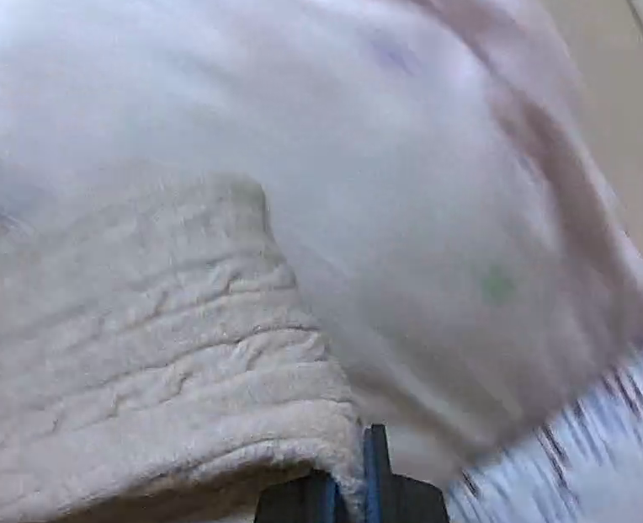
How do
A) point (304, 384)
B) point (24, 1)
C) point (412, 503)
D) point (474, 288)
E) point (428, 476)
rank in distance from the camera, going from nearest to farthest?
point (412, 503), point (304, 384), point (24, 1), point (474, 288), point (428, 476)

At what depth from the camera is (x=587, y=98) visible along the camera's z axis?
0.38 m

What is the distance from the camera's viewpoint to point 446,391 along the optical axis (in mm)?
329

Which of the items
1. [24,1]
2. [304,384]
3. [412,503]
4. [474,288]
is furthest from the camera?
[474,288]

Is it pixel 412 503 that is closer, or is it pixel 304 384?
pixel 412 503

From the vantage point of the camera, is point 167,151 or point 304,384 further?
point 167,151

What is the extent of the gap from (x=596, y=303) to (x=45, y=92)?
1.234ft

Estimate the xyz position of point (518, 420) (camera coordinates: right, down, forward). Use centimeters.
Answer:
(17.0, 13.5, 40.7)

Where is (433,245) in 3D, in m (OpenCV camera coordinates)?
(0.059, -0.009, 0.269)

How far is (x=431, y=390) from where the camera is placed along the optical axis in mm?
323

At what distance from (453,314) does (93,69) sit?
0.767ft

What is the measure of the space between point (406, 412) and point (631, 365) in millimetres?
260

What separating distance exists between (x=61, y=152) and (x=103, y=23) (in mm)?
66

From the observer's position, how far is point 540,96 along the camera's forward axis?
0.25 metres

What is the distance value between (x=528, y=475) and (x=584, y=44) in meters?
0.39

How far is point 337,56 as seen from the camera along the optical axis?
235 mm

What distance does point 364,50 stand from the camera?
23.8cm

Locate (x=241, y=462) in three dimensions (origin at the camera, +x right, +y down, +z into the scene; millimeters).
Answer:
(-18, 42, 103)

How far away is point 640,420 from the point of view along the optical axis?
0.42 metres

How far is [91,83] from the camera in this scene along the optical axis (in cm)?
21.8

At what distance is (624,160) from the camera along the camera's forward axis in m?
0.40

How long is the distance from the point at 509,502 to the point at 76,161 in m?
0.46

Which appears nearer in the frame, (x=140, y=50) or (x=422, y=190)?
(x=140, y=50)
